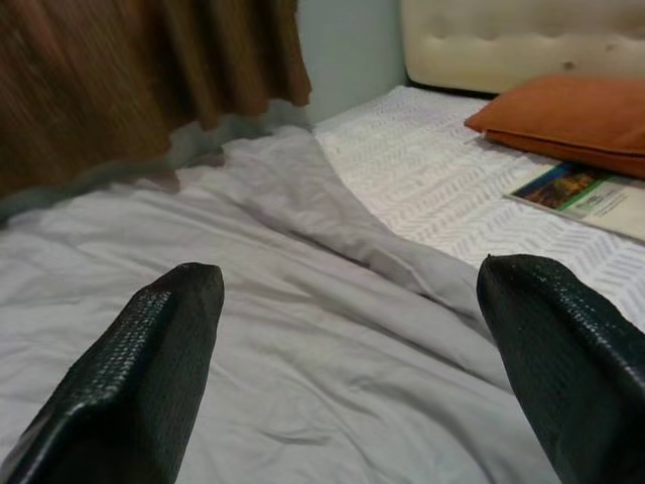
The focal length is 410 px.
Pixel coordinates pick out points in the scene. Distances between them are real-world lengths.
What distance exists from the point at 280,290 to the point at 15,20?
28.30 inches

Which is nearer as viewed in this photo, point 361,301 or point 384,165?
point 361,301

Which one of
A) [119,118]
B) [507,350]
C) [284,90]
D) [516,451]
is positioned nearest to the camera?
[507,350]

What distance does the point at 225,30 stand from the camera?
0.883 metres

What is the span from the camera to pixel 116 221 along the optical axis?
0.837 metres

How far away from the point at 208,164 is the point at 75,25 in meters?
0.382

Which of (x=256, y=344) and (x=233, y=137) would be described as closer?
(x=256, y=344)

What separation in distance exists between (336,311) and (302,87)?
2.266 ft

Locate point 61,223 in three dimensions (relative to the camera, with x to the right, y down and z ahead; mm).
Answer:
(-554, -39, 848)

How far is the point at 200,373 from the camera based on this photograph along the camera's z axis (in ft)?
0.281

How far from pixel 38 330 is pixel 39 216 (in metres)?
0.385

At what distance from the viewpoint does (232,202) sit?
841 mm

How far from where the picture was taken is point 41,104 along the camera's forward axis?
0.810 m

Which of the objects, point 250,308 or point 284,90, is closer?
point 250,308

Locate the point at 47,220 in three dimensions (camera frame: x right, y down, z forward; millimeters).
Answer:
(-592, -46, 860)

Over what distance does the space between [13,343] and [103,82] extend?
19.54 inches

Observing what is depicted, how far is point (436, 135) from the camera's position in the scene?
0.966m

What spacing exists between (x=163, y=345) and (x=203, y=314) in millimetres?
22

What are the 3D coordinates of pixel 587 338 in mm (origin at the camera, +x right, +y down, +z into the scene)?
(41, 15, 63)

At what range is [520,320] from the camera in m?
0.081

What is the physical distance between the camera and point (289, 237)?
27.00 inches

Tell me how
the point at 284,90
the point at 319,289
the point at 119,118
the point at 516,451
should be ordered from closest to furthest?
the point at 516,451, the point at 319,289, the point at 119,118, the point at 284,90

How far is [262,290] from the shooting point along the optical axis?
0.599 meters
